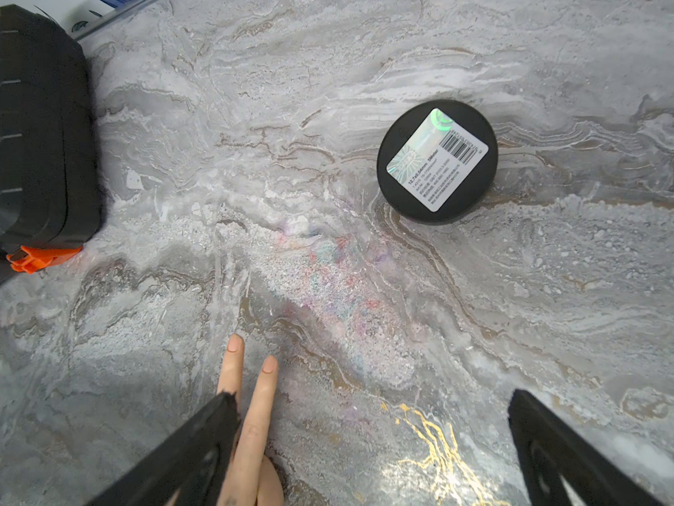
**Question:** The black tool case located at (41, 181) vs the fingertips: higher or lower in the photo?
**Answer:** higher

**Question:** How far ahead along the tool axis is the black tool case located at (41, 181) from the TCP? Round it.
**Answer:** 22 centimetres

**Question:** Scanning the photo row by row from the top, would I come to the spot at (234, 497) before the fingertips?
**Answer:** no

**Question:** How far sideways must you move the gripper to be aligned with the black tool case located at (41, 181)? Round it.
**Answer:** left: 34 centimetres

